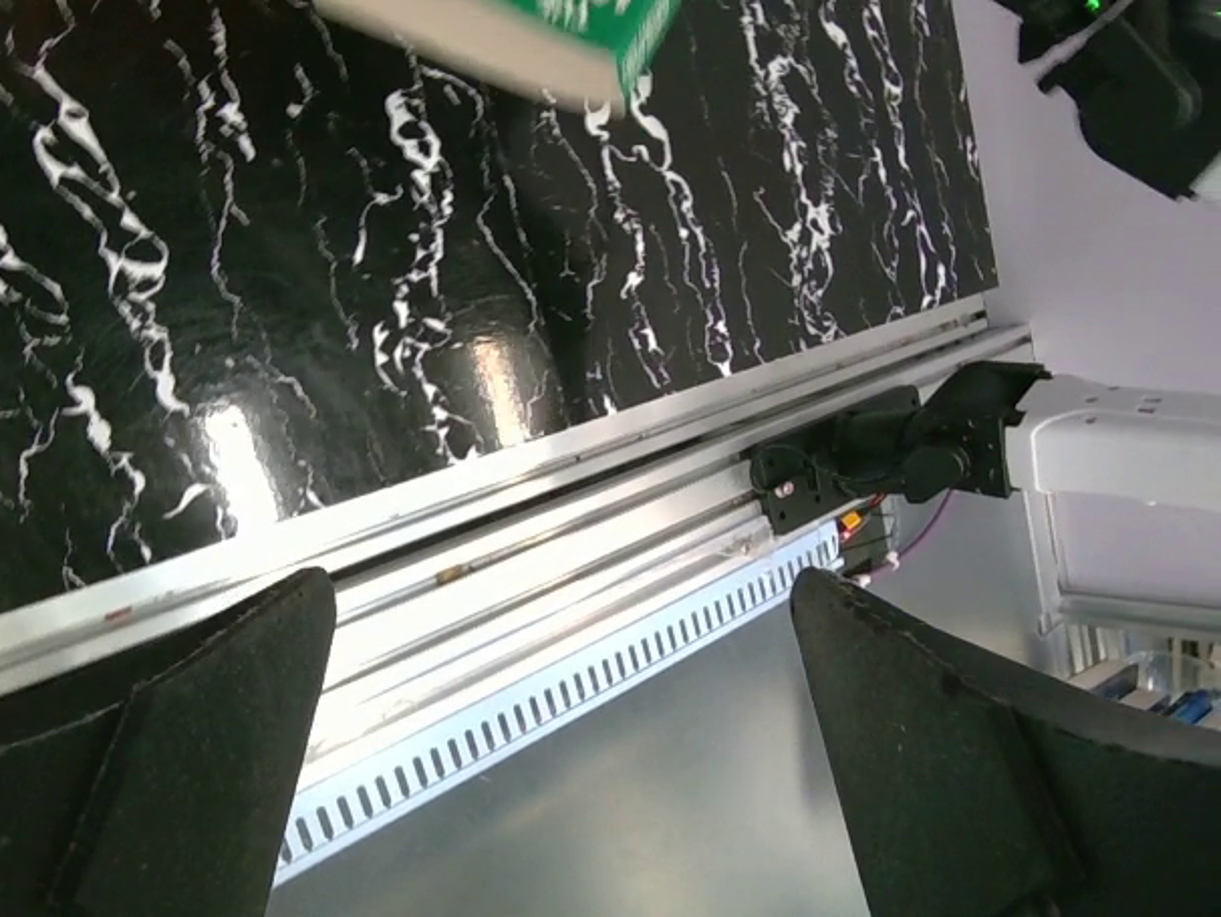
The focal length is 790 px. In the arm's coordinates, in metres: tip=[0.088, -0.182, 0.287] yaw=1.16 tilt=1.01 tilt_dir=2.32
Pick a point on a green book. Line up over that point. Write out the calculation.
Green book: pixel (579, 51)
Where the gripper would land: (262, 536)
Offset right in the picture ≈ 0.064 m
Offset up in the picture ≈ 0.175 m
Picture right, in the arm's axes = (cos(yaw), sin(yaw)) = (cos(1.16), sin(1.16)) = (0.399, 0.917)
Picture up, in the arm's axes = (-sin(yaw), cos(yaw)) = (-0.917, 0.399)
Move = offset right × picture right + offset up × picture up = 0.064 × (0.399, 0.917) + 0.175 × (-0.917, 0.399) = (-0.135, 0.129) m
New position = tip + move = (0.088, -0.182) + (-0.135, 0.129) = (-0.047, -0.053) m
Length of the move = √((-0.135)² + 0.129²) = 0.187 m
Lined up before the move (within 0.02 m)? 0.187 ≥ 0.02, so no
